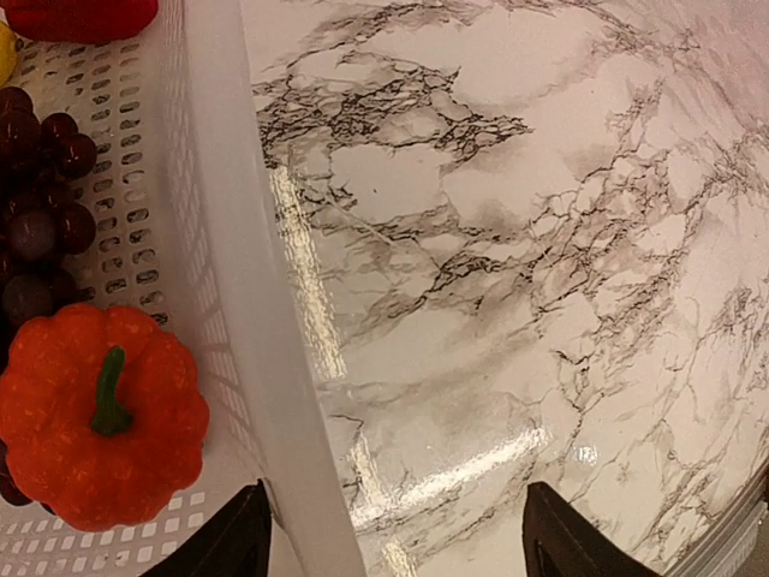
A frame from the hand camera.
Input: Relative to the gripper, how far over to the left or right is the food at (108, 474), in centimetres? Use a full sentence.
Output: The lateral shift required before the jaws line up with the food at (108, 474) is 9.1 cm to the left.
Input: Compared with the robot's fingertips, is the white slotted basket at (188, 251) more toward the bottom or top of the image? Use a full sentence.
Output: The white slotted basket at (188, 251) is closer to the top edge than the robot's fingertips.
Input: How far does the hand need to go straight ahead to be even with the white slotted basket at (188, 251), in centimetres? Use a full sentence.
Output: Ignoring sideways offset, the white slotted basket at (188, 251) is ahead of the fingertips along the approach axis by 9.3 cm.
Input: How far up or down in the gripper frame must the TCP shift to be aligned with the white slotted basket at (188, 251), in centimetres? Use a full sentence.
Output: In the tool frame, the vertical correction needed to align with the white slotted basket at (188, 251) is 3.7 cm up.
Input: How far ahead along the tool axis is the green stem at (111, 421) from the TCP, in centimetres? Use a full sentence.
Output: Along where the gripper points, the separation between its tips and the green stem at (111, 421) is 1.6 cm.
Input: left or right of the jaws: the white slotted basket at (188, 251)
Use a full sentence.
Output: Relative to my fingers, the white slotted basket at (188, 251) is on my left.
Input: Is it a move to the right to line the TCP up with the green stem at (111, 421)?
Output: Nope.
